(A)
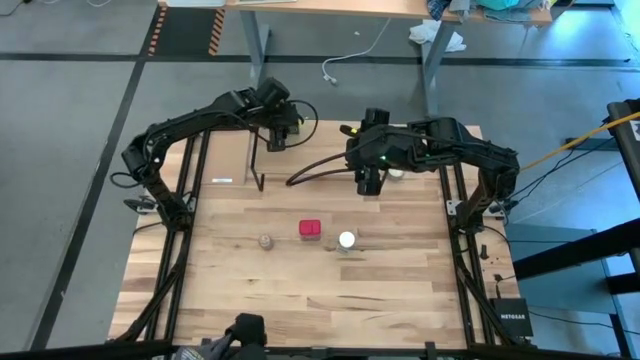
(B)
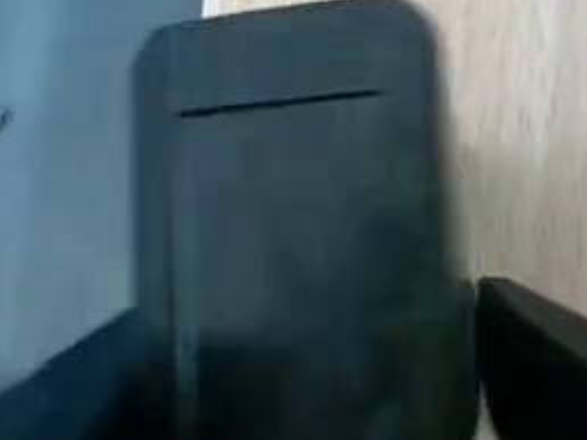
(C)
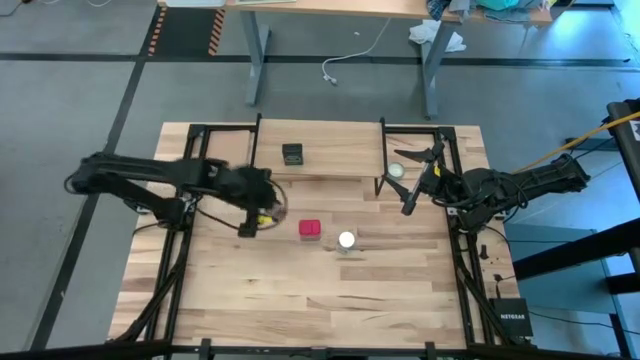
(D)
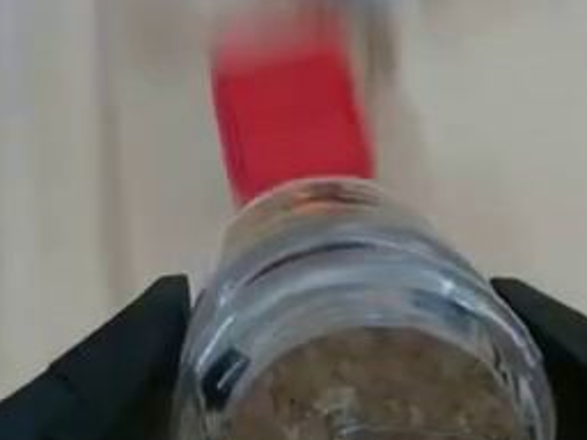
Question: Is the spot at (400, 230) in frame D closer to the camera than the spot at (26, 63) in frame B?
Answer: Yes.

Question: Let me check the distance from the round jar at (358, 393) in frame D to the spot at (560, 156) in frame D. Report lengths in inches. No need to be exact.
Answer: 11

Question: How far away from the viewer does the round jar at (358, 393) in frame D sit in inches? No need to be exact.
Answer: 3

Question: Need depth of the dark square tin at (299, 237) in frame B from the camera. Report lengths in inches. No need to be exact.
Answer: 3

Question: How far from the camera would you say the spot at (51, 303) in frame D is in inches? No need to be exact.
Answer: 12

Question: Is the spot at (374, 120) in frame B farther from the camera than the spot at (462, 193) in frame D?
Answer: No.

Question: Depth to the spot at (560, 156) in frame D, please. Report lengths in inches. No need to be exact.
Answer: 13

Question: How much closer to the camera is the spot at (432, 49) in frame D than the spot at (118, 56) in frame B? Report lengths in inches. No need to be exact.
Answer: 36

